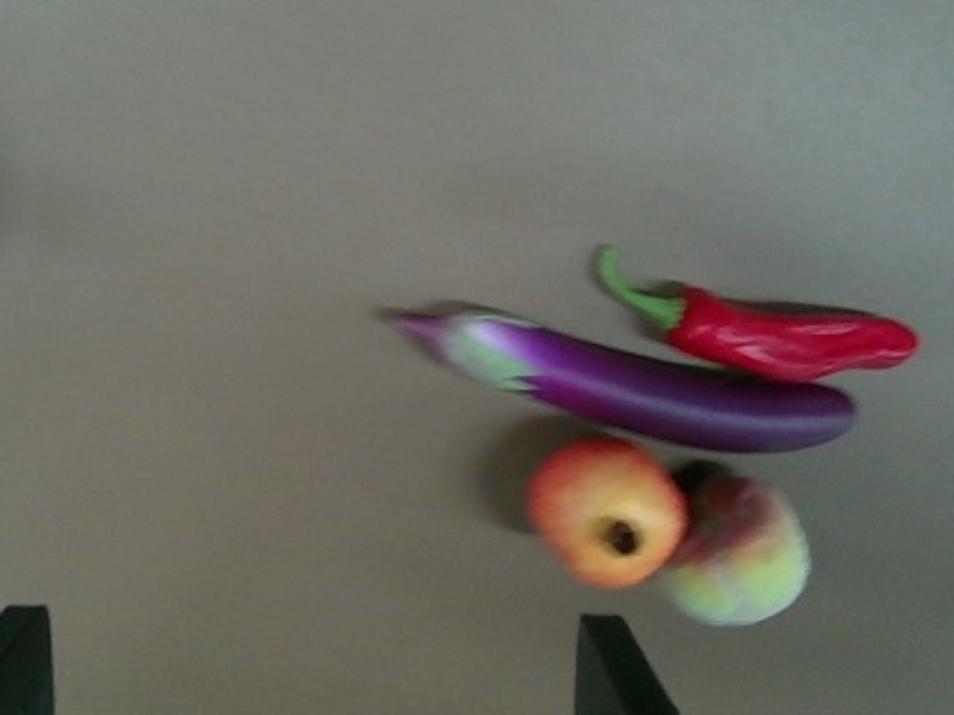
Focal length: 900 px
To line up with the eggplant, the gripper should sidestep right.
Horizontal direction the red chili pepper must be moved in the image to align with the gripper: left.
